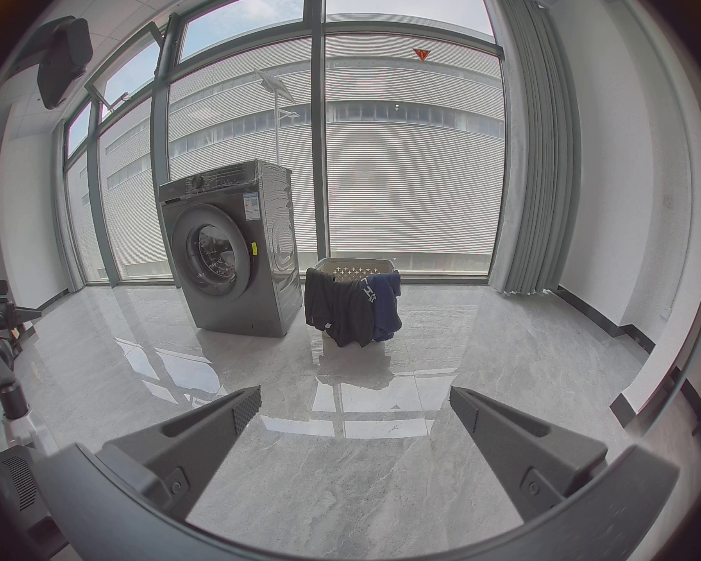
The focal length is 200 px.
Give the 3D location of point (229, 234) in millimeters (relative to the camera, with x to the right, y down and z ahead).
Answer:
(-498, -193, 756)

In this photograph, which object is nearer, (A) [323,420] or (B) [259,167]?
(A) [323,420]

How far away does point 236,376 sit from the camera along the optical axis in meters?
0.75

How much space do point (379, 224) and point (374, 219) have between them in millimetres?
54

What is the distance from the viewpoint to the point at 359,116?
121.6 cm

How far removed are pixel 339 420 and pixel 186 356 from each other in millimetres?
852

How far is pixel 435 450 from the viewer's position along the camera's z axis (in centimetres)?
47.6

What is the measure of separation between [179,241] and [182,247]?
3.6cm

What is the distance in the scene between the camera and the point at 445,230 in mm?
1530

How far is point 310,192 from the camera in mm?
1421

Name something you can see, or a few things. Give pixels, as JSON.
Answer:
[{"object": "machine", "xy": [229, 258]}]

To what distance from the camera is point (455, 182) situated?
137.5cm

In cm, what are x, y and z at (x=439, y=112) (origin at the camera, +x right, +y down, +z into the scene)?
(65.4, -123.8, 116.7)

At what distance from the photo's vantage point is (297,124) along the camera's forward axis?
4.006 ft

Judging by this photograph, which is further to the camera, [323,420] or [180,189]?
[180,189]

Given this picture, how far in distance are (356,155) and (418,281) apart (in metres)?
1.08

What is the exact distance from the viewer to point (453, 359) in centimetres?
82.9
